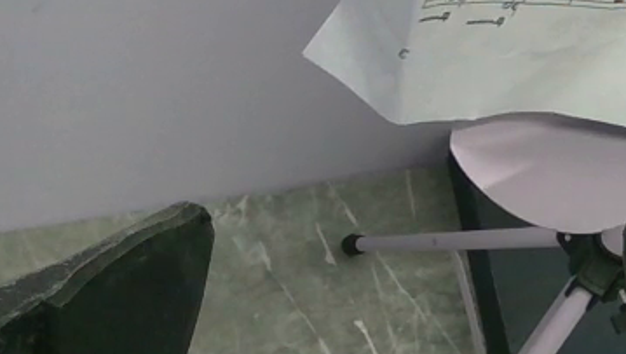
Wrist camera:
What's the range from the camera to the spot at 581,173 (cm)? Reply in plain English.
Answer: The depth of the spot at 581,173 is 20.5 centimeters.
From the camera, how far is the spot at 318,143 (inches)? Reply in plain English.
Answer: The spot at 318,143 has a depth from the camera of 29.3 inches.
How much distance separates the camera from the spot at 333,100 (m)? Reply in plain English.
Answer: The distance between the lens and the spot at 333,100 is 0.707 meters.
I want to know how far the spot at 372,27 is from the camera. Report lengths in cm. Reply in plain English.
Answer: The z-distance from the camera to the spot at 372,27 is 17.0 centimeters.
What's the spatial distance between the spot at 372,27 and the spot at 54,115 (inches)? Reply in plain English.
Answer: The 3D distance between the spot at 372,27 and the spot at 54,115 comes to 19.4 inches.
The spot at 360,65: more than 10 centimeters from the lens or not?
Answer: Yes.
